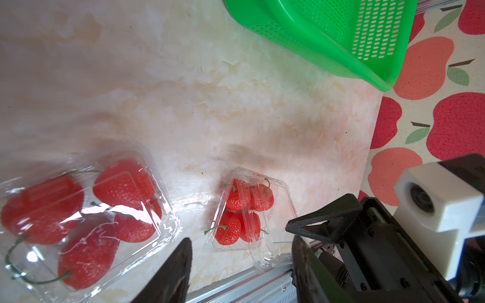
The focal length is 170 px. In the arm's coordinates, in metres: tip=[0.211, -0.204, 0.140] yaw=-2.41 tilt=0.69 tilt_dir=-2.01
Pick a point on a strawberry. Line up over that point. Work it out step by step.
Strawberry: pixel (123, 184)
Spot straight below the gripper: (172, 175)
Offset right in the picture ≈ -0.047 m
Offset up in the picture ≈ 0.015 m, after correcting for the viewing angle (in raw pixels, the point is below the landing spot)
Picture right, in the arm's axes = (cos(yaw), sin(yaw)) = (cos(-2.41), sin(-2.41)) = (-0.744, -0.668)
Picture up, in the arm's axes = (-sin(yaw), cos(yaw)) = (0.668, -0.744)
Move = offset right * picture right + offset up * picture up = -0.047 * (-0.744, -0.668) + 0.015 * (0.668, -0.744) = (0.045, 0.020) m
Target = tip + move = (0.211, -0.204) + (0.045, 0.020) = (0.256, -0.184) m
Distance to move = sqrt(0.045^2 + 0.020^2) = 0.049 m
Lined up before the move (within 0.02 m)? 0.049 >= 0.02, so no
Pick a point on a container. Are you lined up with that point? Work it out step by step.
Container: pixel (88, 216)
Spot straight below the gripper: (172, 175)
Offset right in the picture ≈ -0.073 m
Offset up in the picture ≈ -0.007 m
Picture right, in the arm's axes = (cos(yaw), sin(yaw)) = (cos(-2.41), sin(-2.41)) = (-0.744, -0.668)
Picture up, in the arm's axes = (-sin(yaw), cos(yaw)) = (0.668, -0.744)
Move = offset right * picture right + offset up * picture up = -0.073 * (-0.744, -0.668) + (-0.007) * (0.668, -0.744) = (0.050, 0.054) m
Target = tip + move = (0.211, -0.204) + (0.050, 0.054) = (0.261, -0.150) m
Distance to move = sqrt(0.050^2 + 0.054^2) = 0.074 m
Lined up (within 0.02 m)? 0.074 >= 0.02, so no
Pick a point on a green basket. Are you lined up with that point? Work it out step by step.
Green basket: pixel (351, 36)
Spot straight below the gripper: (172, 175)
Offset right in the picture ≈ 0.375 m
Offset up in the picture ≈ 0.209 m
Picture right, in the arm's axes = (cos(yaw), sin(yaw)) = (cos(-2.41), sin(-2.41)) = (-0.744, -0.668)
Picture up, in the arm's axes = (-sin(yaw), cos(yaw)) = (0.668, -0.744)
Move = offset right * picture right + offset up * picture up = 0.375 * (-0.744, -0.668) + 0.209 * (0.668, -0.744) = (-0.139, -0.406) m
Target = tip + move = (0.211, -0.204) + (-0.139, -0.406) = (0.072, -0.610) m
Distance to move = sqrt((-0.139)^2 + (-0.406)^2) = 0.429 m
Lined up (within 0.02 m)? 0.429 >= 0.02, so no
